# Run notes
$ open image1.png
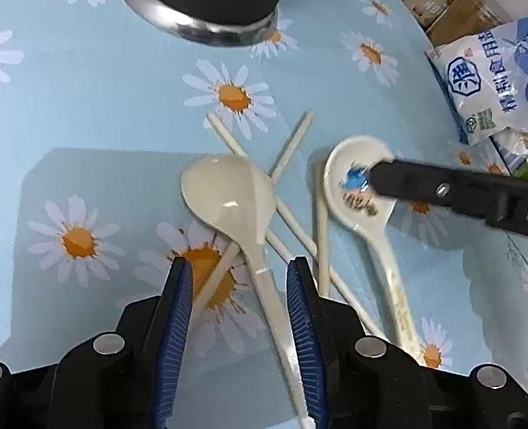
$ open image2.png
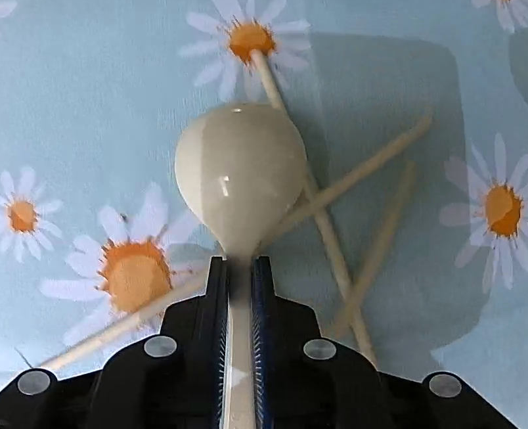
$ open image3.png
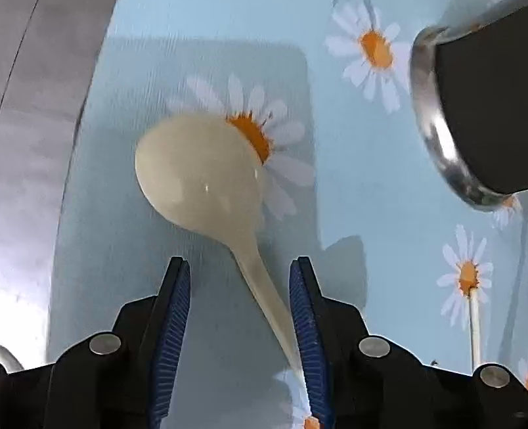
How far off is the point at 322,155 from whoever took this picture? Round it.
16 centimeters
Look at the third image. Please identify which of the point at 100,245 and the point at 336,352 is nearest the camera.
the point at 336,352
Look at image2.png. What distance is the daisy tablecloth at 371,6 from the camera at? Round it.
16 centimeters
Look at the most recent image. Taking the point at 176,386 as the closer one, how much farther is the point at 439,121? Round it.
7 centimeters
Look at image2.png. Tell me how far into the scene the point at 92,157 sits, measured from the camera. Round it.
14 centimeters
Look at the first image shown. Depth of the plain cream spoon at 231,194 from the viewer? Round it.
18 centimeters
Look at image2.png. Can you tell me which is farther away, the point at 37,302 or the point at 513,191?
the point at 513,191
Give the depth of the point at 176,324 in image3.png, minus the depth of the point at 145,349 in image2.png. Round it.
2 centimeters
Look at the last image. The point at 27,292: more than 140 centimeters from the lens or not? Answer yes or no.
no
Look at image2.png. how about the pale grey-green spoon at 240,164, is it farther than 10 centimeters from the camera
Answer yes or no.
yes
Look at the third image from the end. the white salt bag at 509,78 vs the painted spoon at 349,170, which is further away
the white salt bag
